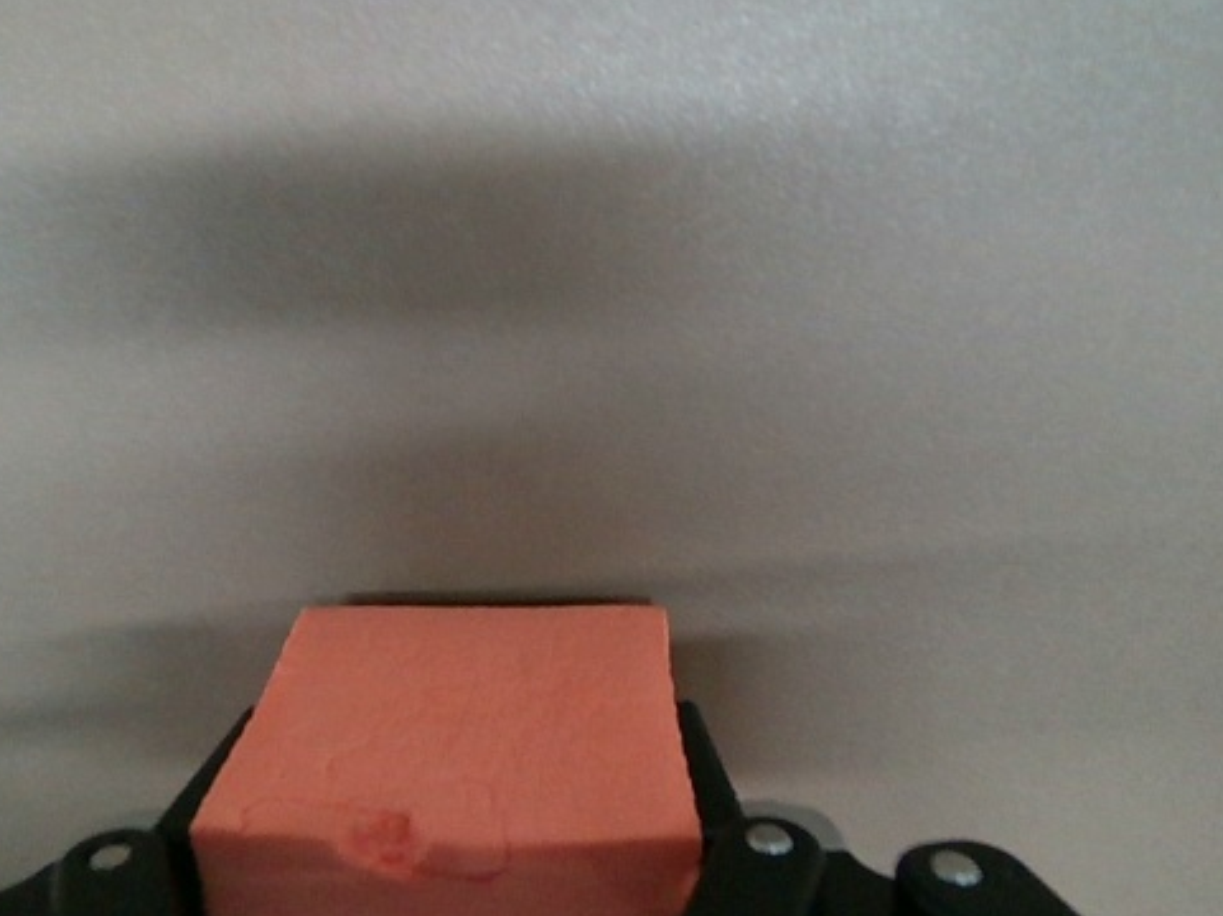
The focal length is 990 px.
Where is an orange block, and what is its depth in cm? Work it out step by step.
Pixel: (448, 810)
Edge pixels: (202, 804), (692, 804)
Size in pixels = 692 - 202 = 490 px
Real size: about 6.0 cm
Distance from the camera = focal length * real size / size in pixels = 990 * 6.0 / 490 = 12.1 cm
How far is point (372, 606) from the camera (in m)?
0.163
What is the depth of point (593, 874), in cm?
11.5
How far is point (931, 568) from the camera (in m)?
0.159
